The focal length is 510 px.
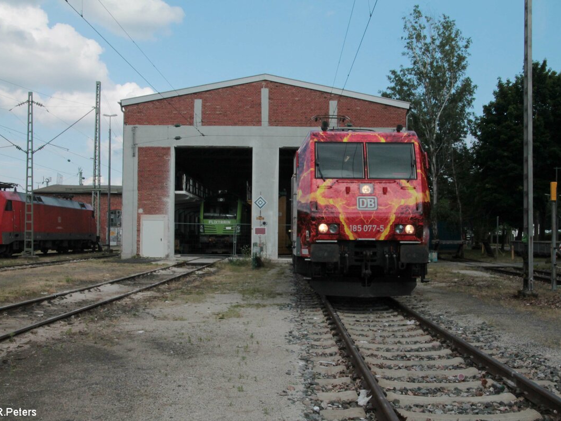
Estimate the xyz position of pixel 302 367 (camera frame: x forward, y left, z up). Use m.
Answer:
(5.84, -0.25, -1.78)

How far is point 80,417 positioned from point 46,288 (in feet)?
30.7

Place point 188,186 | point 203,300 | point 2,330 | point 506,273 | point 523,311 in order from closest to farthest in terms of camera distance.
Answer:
point 2,330 → point 523,311 → point 203,300 → point 506,273 → point 188,186

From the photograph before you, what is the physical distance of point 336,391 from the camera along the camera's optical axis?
496cm

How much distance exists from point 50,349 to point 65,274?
10389 millimetres

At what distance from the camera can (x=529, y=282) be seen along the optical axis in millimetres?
10950

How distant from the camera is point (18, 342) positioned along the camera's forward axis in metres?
6.87

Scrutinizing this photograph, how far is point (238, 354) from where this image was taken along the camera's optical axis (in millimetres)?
6436

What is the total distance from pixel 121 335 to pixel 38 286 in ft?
21.3

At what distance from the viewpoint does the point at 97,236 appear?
121ft

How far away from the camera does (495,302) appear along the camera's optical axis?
1062 centimetres

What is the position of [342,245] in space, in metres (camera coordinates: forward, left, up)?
(9.34, -1.12, -0.64)

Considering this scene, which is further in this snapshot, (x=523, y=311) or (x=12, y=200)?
(x=12, y=200)

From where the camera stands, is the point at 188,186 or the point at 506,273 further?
the point at 188,186

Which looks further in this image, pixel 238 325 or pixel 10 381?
pixel 238 325

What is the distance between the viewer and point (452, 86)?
34.6m

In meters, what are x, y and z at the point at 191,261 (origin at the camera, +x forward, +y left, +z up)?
(25.06, 4.31, -2.46)

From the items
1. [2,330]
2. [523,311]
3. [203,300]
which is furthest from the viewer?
[203,300]

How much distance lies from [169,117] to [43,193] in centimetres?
3284

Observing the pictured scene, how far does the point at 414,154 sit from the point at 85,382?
7.18 metres

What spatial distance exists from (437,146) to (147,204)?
69.6 feet

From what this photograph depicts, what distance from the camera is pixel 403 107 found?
26.1 metres

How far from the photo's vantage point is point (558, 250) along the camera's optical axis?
27.3 metres
